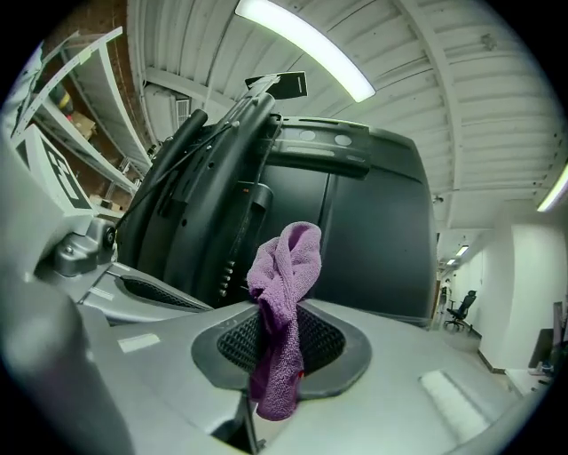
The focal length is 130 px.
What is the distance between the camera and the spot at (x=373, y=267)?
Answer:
Roughly 21.2 cm
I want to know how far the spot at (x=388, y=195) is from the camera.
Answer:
Roughly 24.7 cm
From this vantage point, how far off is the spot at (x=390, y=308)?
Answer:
Roughly 18.4 cm
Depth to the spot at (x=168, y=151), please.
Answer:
Roughly 23.3 cm
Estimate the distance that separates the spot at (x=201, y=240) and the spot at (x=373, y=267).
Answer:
Roughly 27.7 cm
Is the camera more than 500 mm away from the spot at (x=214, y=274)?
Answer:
No
